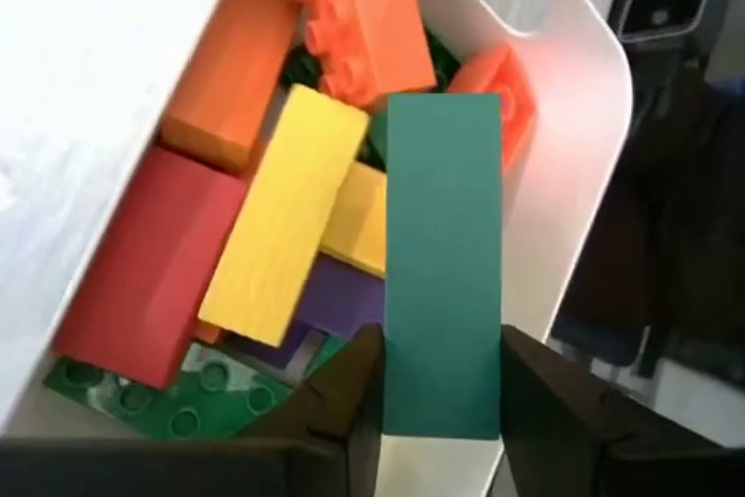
**How wide is the long dark green block at (442, 263), so I know how far to open the claw, in inches?**
0.9

**Compute the depth of the long dark green block at (442, 263) in camera coordinates. Measure in inches.**
3.9

**Sanity check: how long is the long dark green block at (442, 263) really, in inches?**
2.8

**The long yellow block at (280, 212) from the long dark green block at (442, 263), distance, in inches?**
2.2

